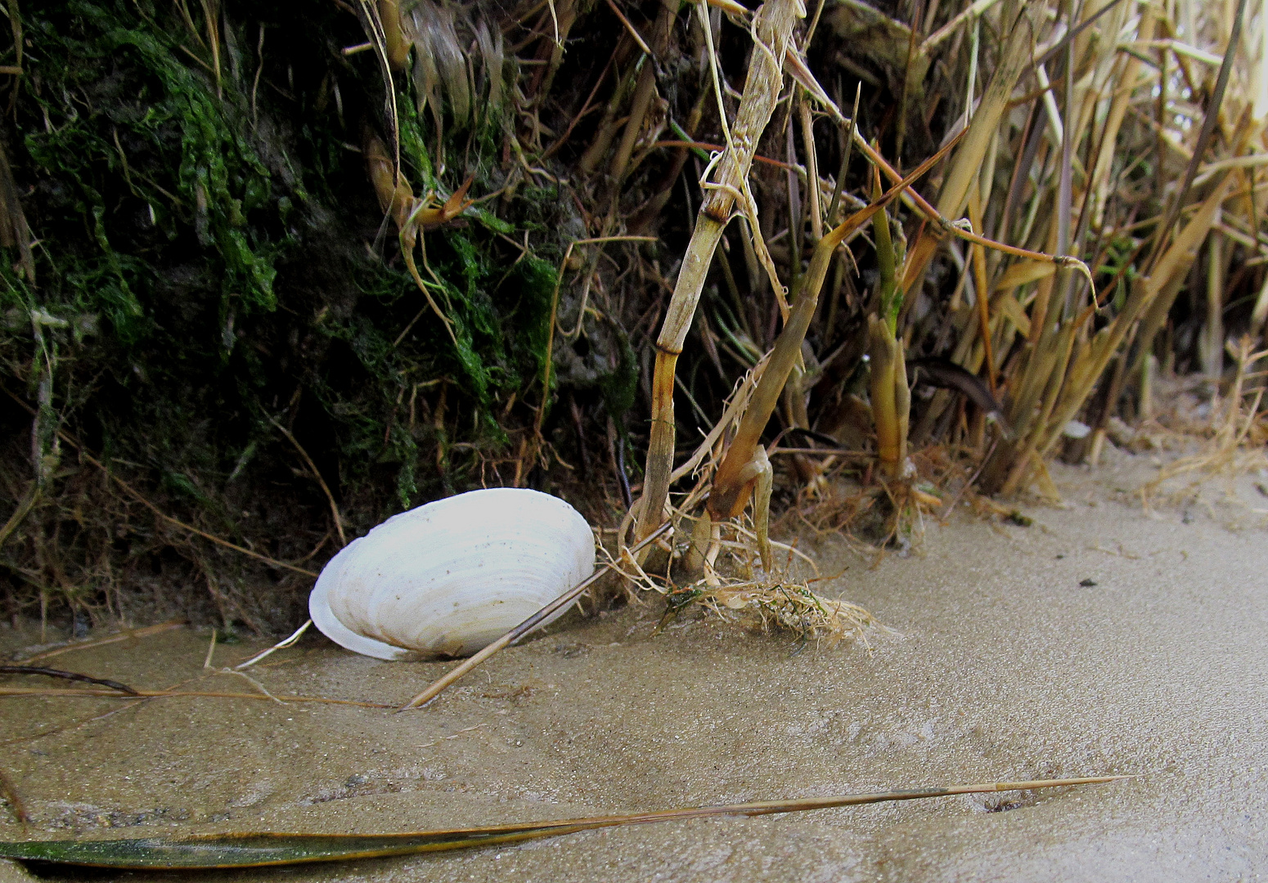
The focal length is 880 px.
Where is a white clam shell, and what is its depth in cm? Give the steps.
Pixel: (453, 574)
Edges: (313, 620), (590, 531)
Size in the image = sqrt((590 - 313)^2 + (620 - 531)^2) = 291 px
True size ≈ 8.9 cm
Depth = focal length * true size / size in the image = 880 * 8.9 / 291 = 26.9 cm
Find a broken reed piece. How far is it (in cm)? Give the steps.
Pixel: (777, 375)
Edges: (717, 520), (952, 140)
Size in the image = sqrt((952 - 717)^2 + (520 - 140)^2) = 447 px
True size ≈ 12.5 cm
Depth = focal length * true size / size in the image = 880 * 12.5 / 447 = 24.6 cm
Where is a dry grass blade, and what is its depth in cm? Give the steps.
Pixel: (110, 640)
Edges: (22, 661), (186, 622)
Size in the image = sqrt((186 - 22)^2 + (661 - 622)^2) = 169 px
True size ≈ 5.4 cm
Depth = focal length * true size / size in the image = 880 * 5.4 / 169 = 28.1 cm
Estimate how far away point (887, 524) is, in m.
0.317
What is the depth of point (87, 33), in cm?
23.5
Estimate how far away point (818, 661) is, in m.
0.243
